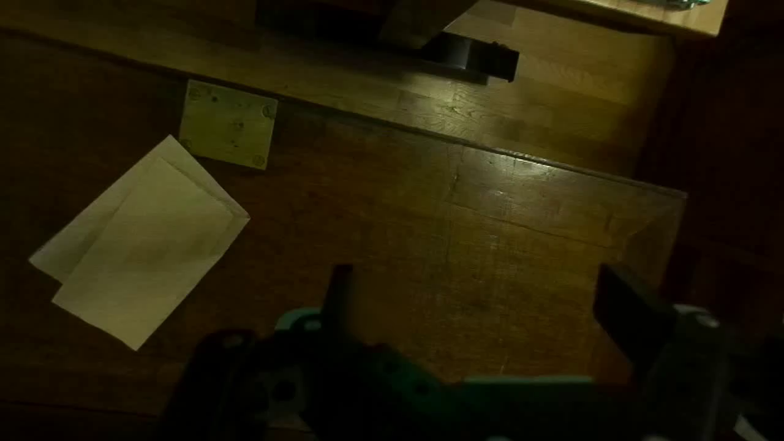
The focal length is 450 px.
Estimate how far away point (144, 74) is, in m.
0.401
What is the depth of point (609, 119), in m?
1.271
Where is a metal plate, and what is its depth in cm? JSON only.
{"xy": [227, 123], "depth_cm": 41.8}
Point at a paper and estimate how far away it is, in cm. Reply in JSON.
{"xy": [131, 255], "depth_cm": 42.2}
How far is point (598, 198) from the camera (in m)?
0.496
